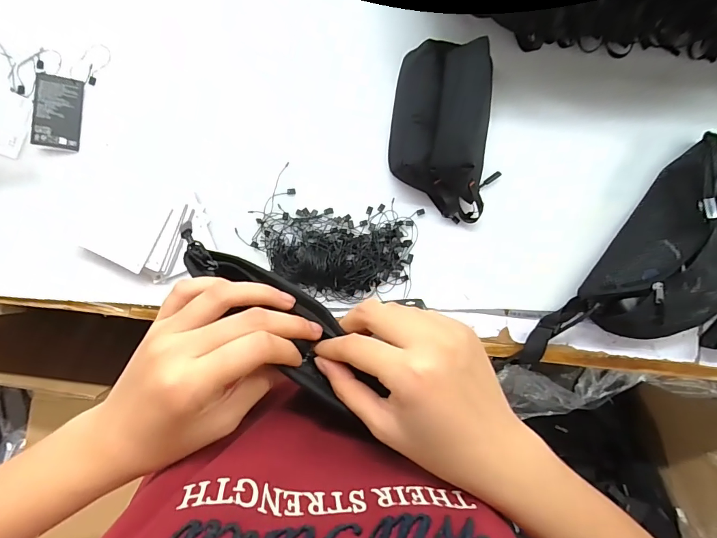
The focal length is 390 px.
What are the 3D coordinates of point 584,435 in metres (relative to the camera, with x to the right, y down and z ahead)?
(0.504, 0.371, 0.864)

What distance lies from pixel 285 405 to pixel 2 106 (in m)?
0.544

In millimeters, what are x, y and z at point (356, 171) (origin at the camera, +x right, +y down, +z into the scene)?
(-2, -131, 517)

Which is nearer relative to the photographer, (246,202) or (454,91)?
(454,91)

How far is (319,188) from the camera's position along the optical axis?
50.9 cm

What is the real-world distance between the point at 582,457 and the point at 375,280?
71.8 centimetres

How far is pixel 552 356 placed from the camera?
50.7cm

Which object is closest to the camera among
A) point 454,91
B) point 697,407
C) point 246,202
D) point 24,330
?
point 454,91

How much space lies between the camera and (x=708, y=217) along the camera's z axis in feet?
1.465

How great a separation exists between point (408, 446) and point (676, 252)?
429 millimetres

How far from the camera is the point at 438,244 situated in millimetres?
512

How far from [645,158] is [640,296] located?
201 millimetres

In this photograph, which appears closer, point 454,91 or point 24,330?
point 454,91

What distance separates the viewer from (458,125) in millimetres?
446

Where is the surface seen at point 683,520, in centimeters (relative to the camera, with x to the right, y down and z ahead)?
(62.2, 48.1, 74.2)

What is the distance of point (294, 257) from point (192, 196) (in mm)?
151

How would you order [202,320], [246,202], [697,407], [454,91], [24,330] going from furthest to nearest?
[24,330] → [697,407] → [246,202] → [454,91] → [202,320]

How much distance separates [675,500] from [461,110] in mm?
881

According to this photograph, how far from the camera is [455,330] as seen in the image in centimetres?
21.2

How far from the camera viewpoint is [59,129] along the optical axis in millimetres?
490

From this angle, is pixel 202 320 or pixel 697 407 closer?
pixel 202 320

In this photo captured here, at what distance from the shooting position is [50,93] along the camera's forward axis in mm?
487

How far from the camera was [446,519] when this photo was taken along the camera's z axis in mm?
196
